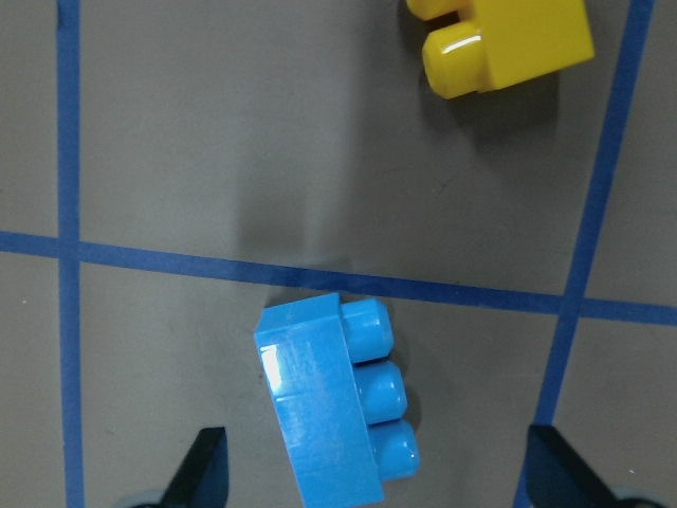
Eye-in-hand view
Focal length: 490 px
* **approach-axis distance from the gripper tips to the yellow block at pixel column 506, row 42:** 3 cm.
* **wrist frame vert delta from the gripper axis to the yellow block at pixel column 506, row 42:** 13 cm up.
* **jaw tips to the blue block at pixel column 340, row 407 forward along the gripper's axis:** 5 cm.
* **hand lateral shift for the yellow block at pixel column 506, row 42:** 5 cm to the right.
